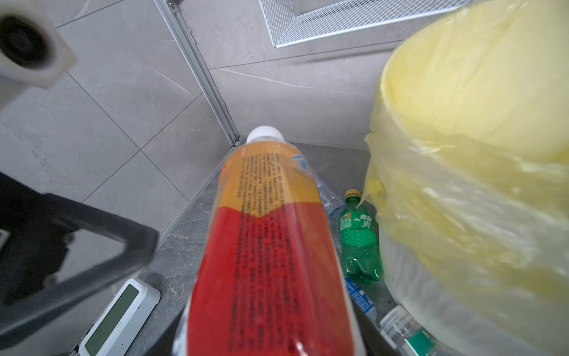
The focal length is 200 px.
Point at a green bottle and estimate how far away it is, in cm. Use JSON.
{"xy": [360, 260], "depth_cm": 30.9}
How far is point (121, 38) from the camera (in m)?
0.46
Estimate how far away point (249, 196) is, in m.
0.08
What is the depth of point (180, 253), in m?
0.49
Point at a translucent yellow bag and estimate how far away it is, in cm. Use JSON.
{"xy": [467, 179], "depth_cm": 8.6}
